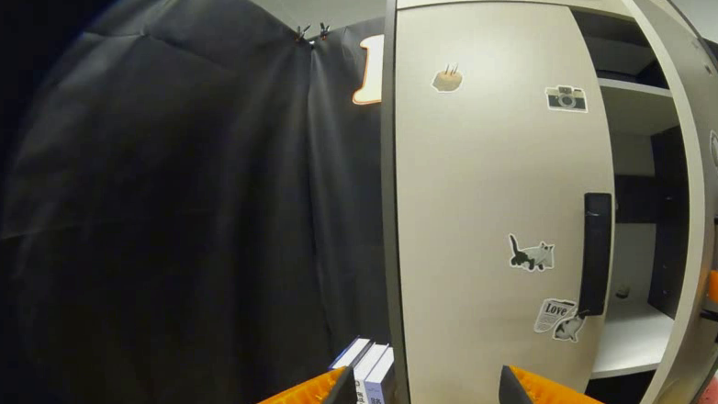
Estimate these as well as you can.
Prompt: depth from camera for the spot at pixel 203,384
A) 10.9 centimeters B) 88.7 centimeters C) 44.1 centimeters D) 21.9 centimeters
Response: C

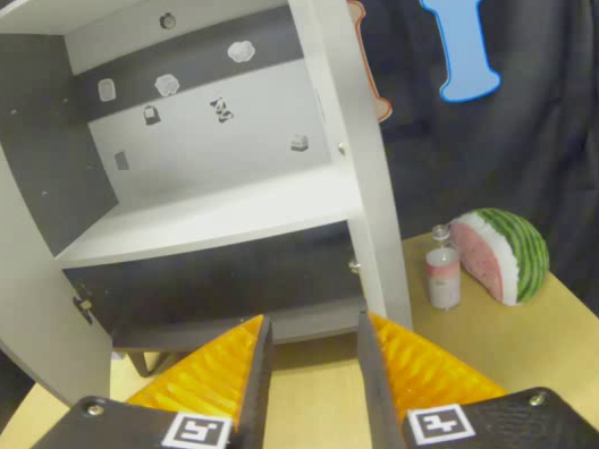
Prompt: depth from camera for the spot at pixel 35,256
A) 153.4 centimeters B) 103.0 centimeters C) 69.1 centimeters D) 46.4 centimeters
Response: D

